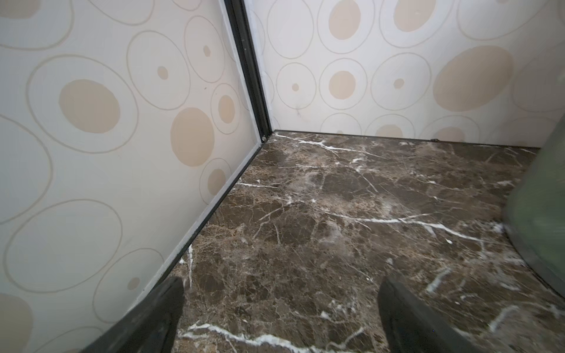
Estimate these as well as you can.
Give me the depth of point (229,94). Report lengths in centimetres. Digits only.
45.8

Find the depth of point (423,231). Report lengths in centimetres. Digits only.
27.2

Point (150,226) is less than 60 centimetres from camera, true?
Yes

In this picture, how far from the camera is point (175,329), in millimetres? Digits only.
87

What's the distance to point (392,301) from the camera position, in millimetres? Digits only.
83

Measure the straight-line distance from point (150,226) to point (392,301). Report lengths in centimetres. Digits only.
35.5

